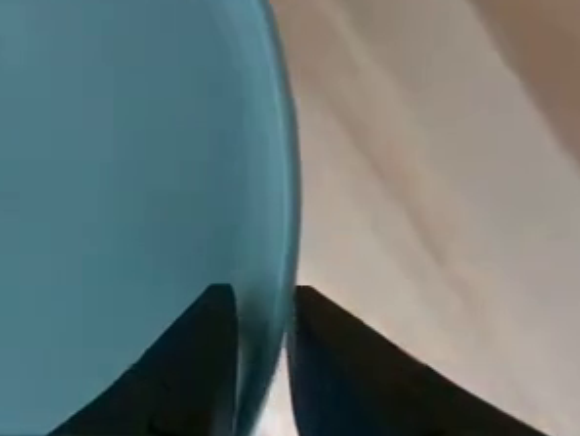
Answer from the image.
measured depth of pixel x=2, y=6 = 120 mm
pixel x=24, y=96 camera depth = 125 mm
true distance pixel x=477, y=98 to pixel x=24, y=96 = 187 mm
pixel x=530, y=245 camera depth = 266 mm
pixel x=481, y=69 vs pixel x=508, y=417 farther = Pixel x=481, y=69
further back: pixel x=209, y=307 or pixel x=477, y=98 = Pixel x=477, y=98
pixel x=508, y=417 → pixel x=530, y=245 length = 212 mm
